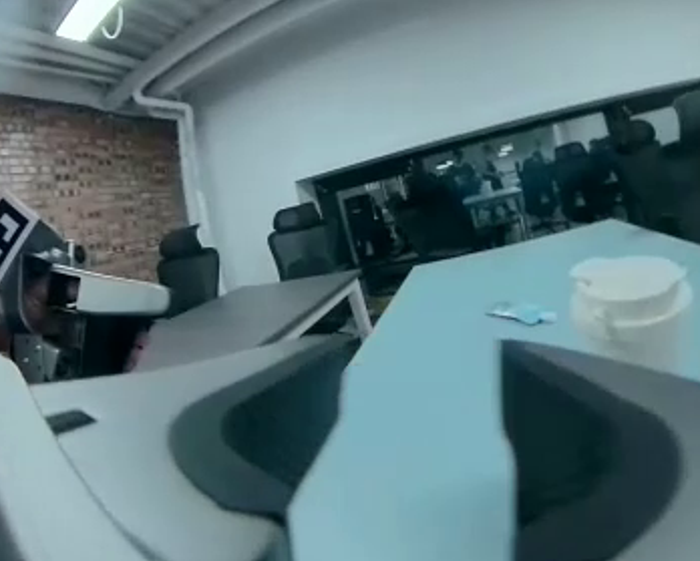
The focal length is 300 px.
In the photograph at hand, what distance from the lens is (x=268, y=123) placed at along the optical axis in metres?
2.31

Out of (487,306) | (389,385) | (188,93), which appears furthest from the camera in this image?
(188,93)

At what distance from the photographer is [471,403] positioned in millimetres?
398

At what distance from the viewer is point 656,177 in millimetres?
1019

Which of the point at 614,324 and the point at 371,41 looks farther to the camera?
the point at 371,41

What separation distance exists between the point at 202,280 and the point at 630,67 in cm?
306.2

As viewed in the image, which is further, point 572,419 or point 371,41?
point 371,41

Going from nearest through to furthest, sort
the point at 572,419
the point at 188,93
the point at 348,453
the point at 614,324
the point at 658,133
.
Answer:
the point at 572,419 < the point at 614,324 < the point at 348,453 < the point at 658,133 < the point at 188,93

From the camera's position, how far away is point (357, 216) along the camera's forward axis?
2.60m

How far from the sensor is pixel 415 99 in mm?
1797

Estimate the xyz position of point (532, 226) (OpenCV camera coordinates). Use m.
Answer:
(1.396, -0.361, 2.052)

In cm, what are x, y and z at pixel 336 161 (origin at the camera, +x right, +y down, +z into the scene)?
(-12.3, -87.1, 217.8)

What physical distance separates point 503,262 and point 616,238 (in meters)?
0.37

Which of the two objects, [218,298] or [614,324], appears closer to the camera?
[614,324]

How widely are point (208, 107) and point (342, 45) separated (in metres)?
1.46

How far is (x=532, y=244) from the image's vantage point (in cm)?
97.3

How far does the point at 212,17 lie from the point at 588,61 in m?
2.59

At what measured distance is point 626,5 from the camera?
908 mm

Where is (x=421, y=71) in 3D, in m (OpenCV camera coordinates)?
(0.443, -1.424, 1.709)

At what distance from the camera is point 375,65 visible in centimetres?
182.1

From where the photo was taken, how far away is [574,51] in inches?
48.26

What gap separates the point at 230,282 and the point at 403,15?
270.9 cm

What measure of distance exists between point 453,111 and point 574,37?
1029 mm
